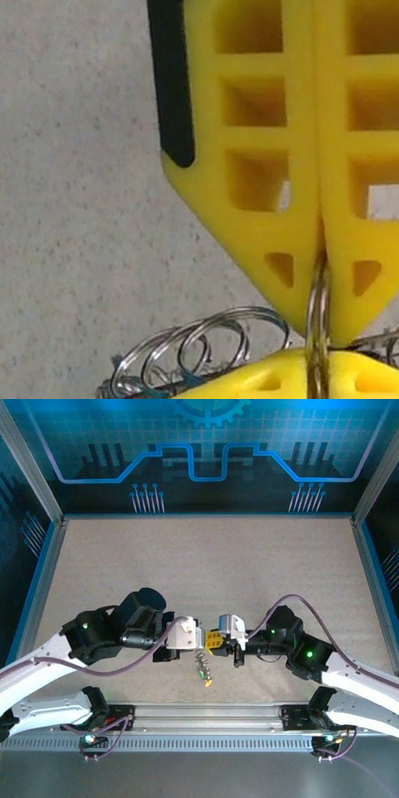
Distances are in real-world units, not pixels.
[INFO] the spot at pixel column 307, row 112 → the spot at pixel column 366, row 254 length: 2.3 cm
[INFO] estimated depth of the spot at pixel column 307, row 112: 8.4 cm
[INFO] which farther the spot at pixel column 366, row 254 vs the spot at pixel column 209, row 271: the spot at pixel column 209, row 271
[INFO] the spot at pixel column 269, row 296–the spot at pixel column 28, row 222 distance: 39.5 cm
